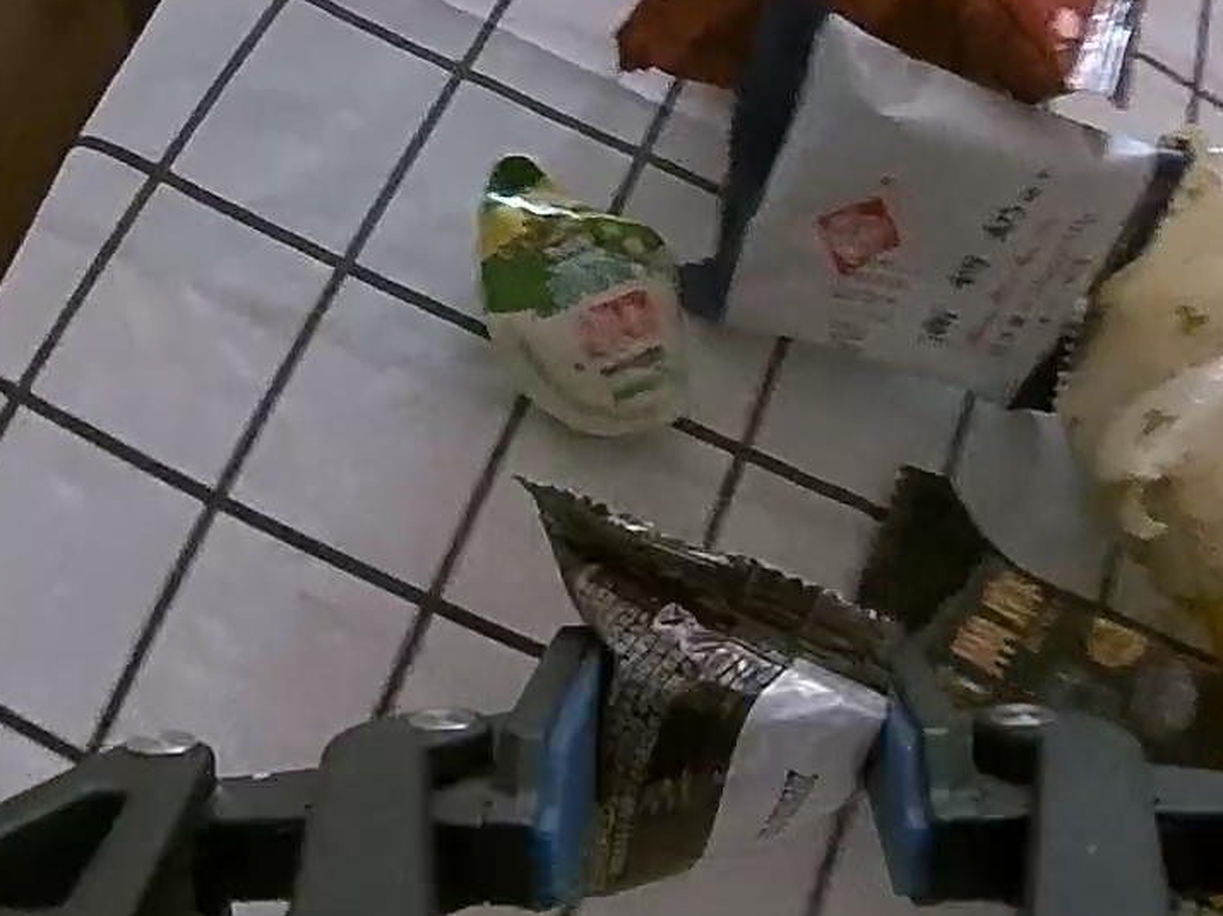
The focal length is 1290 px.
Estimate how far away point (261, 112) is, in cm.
22.4
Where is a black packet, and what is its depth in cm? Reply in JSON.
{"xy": [1054, 653], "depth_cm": 19.5}
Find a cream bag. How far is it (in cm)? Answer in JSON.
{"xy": [1208, 396], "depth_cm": 20.1}
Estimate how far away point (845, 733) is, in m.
0.125
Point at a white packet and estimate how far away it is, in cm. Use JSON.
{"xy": [917, 242], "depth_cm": 21.3}
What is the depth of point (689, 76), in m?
0.249
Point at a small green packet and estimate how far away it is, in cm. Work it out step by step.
Pixel: (583, 327)
Edges: (563, 196), (602, 437)
Size in the image = sqrt((602 - 563)^2 + (437 - 196)^2) = 244 px
True size ≈ 4.1 cm
Distance from the camera = focal length * true size / size in the image = 1290 * 4.1 / 244 = 21.7 cm
